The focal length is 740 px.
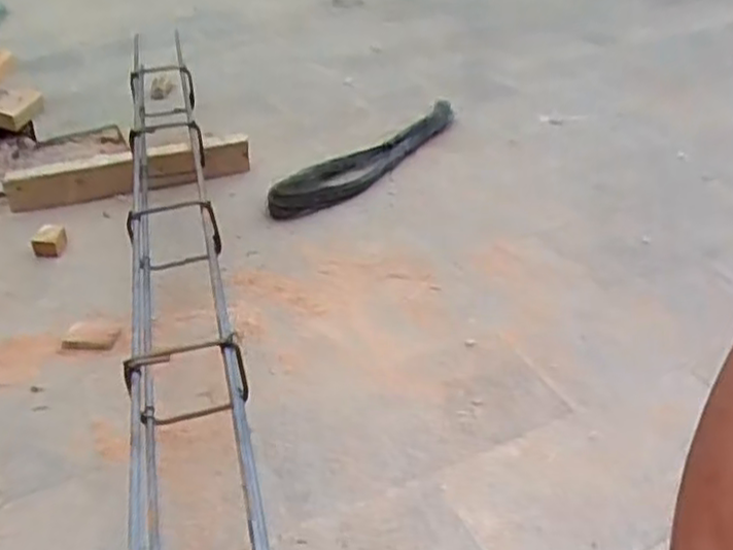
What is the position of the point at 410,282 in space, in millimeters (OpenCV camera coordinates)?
(55, 10, 926)

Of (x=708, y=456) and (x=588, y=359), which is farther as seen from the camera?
(x=588, y=359)

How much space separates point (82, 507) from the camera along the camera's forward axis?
666 millimetres

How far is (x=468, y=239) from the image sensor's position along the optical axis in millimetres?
1005

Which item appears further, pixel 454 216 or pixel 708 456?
pixel 454 216

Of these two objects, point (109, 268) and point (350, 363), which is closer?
point (350, 363)

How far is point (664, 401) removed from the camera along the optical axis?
2.368ft

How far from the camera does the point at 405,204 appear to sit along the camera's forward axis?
107.0 centimetres

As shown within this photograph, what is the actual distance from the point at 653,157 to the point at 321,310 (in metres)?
0.613

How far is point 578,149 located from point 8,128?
1.083 meters

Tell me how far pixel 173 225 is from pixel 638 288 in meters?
0.607

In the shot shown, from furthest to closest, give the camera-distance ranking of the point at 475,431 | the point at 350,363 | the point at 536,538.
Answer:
the point at 350,363, the point at 475,431, the point at 536,538

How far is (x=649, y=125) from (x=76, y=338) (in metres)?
0.936

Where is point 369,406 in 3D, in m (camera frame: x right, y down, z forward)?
(0.003, 0.134, 0.753)

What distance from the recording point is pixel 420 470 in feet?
2.223

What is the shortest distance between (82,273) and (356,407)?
0.484 meters

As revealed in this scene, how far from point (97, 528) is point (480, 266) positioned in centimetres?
54.4

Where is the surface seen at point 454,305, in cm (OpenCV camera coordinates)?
(10.3, 3.6, 86.4)

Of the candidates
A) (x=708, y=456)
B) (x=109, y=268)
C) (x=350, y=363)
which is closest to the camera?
(x=708, y=456)

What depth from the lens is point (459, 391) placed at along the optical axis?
0.763m

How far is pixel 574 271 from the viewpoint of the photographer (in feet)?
3.056

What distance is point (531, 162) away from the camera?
1.157 m

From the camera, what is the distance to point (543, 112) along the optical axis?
1294mm
